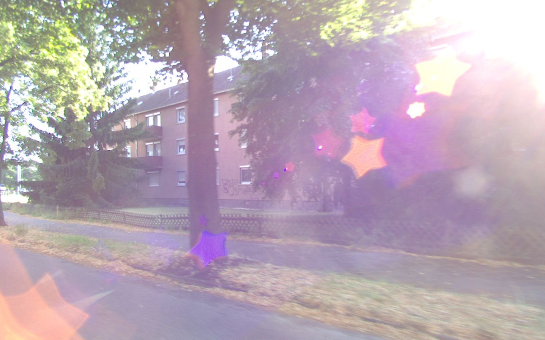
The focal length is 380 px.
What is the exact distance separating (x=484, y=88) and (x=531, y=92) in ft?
4.47

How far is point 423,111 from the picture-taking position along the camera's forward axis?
39.4ft

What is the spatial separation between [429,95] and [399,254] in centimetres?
459

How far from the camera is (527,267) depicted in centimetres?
698

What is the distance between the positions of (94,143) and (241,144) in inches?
497

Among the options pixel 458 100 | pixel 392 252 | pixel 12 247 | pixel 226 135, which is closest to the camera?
pixel 392 252

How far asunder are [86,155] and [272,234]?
23843mm

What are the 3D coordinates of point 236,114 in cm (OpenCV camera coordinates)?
(-281, -419, 2918)

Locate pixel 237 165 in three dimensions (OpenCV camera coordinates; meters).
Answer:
(-2.75, -0.35, 28.87)

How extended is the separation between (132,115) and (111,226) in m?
20.9

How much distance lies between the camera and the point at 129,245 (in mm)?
9768

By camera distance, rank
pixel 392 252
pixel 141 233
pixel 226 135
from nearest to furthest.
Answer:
pixel 392 252, pixel 141 233, pixel 226 135

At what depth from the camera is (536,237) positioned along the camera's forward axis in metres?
8.66

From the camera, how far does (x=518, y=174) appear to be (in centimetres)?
866

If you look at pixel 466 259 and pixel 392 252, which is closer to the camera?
pixel 466 259

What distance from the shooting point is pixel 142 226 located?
1471cm

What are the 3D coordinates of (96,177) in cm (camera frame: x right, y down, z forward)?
(-1370, 53, 2823)

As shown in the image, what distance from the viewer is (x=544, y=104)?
29.2 feet

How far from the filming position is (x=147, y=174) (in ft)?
119

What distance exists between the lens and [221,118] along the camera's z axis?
3008 centimetres

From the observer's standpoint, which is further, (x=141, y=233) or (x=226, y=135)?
(x=226, y=135)

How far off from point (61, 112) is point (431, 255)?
62.6ft

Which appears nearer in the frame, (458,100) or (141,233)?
(458,100)
